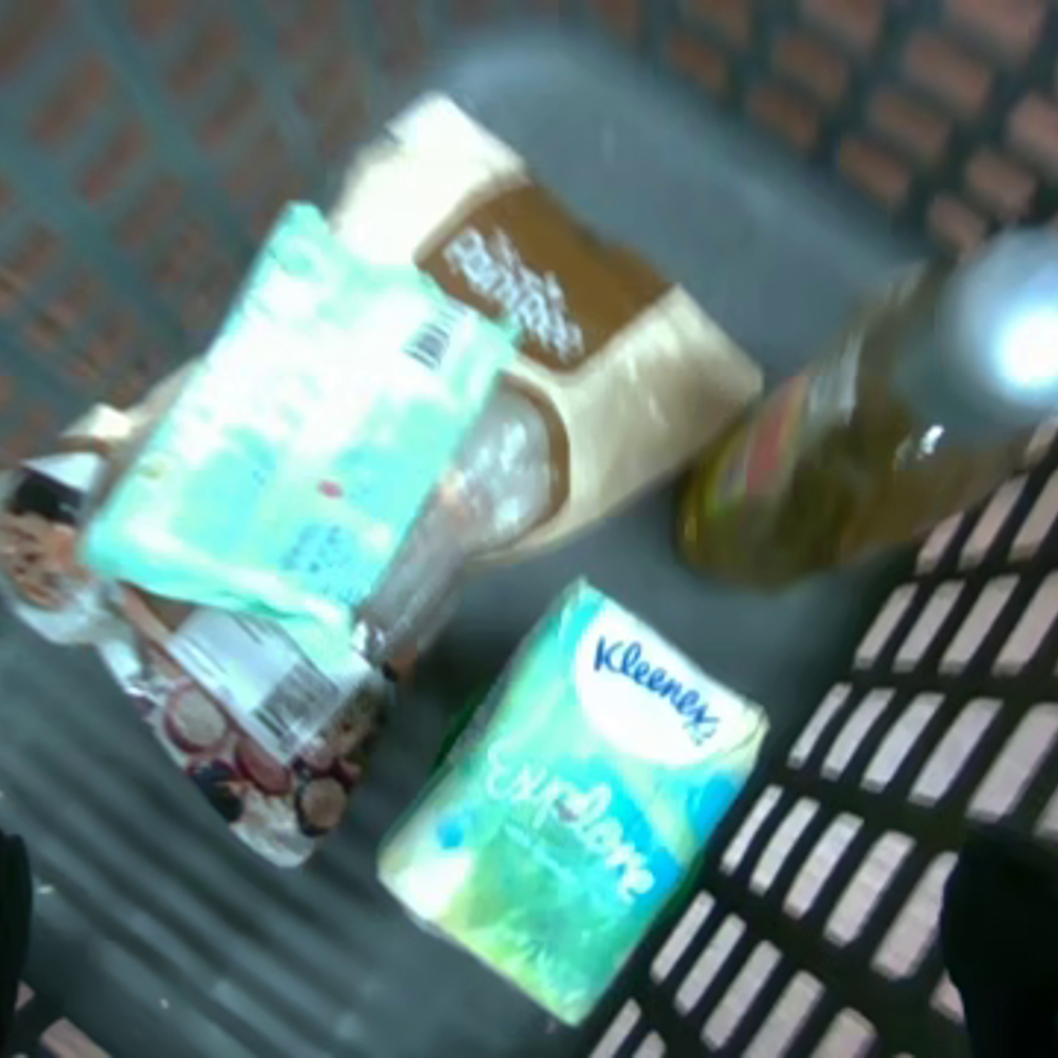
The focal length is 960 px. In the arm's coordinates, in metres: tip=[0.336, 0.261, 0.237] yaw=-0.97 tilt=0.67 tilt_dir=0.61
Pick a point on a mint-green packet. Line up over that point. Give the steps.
Mint-green packet: pixel (260, 512)
Where the gripper would land: (464, 805)
Offset right in the picture: about -0.056 m
Offset up in the picture: about 0.072 m
Picture right, in the arm's axes = (cos(yaw), sin(yaw)) = (cos(-0.97), sin(-0.97)) = (0.565, -0.825)
Picture up, in the arm's axes = (-sin(yaw), cos(yaw)) = (0.825, 0.565)
Move = offset right * picture right + offset up * picture up = -0.056 * (0.565, -0.825) + 0.072 * (0.825, 0.565) = (0.028, 0.087) m
New position = tip + move = (0.336, 0.261) + (0.028, 0.087) = (0.364, 0.348) m
Length of the move = sqrt(0.028^2 + 0.087^2) = 0.091 m
Lined up to begin with (within 0.02 m)? 0.091 >= 0.02, so no
